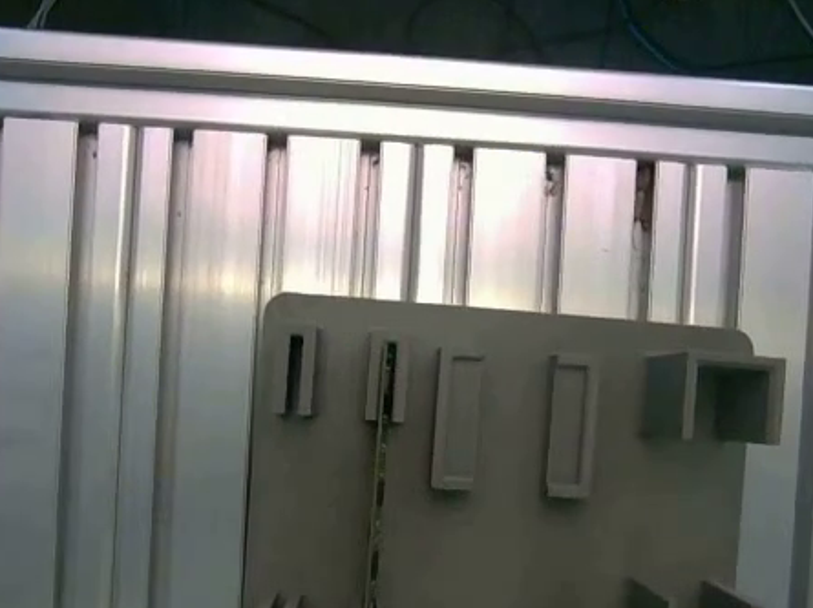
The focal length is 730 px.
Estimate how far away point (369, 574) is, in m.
0.296
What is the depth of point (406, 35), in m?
1.160
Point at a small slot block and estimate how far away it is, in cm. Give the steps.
Pixel: (461, 367)
Endpoints: (452, 491), (463, 350)
Size in the image = √((463 − 452)² + (491 − 350)²) = 141 px
Actual size ≈ 5.6 cm
Distance from the camera = focal length × actual size ÷ size in the image = 730 × 5.6 ÷ 141 = 29.0 cm
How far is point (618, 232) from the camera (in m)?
0.309
